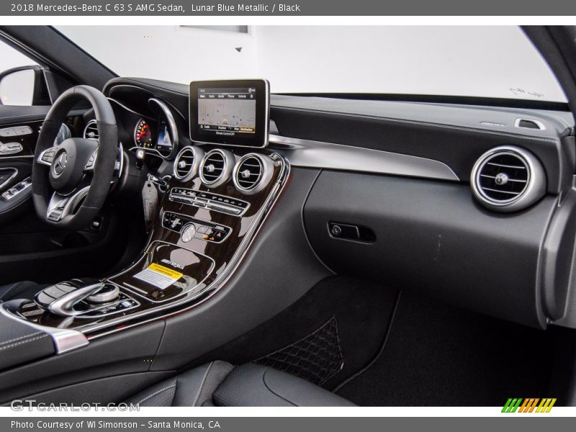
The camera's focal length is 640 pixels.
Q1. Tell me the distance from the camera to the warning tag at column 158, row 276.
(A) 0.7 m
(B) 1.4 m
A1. B

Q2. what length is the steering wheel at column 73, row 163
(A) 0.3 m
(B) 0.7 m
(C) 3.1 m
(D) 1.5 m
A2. A

